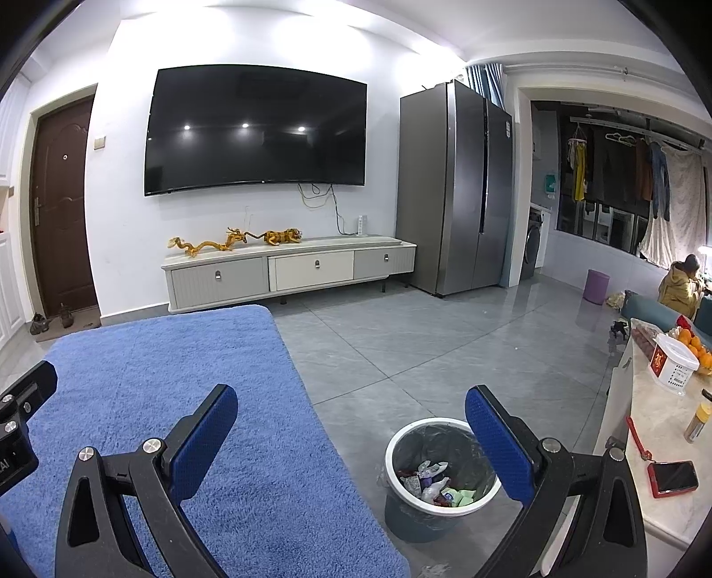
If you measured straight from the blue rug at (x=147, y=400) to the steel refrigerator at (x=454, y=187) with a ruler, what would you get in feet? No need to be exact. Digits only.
7

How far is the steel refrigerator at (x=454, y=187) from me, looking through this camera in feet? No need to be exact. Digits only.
6

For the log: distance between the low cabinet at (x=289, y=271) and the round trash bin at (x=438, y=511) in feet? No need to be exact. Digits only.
5

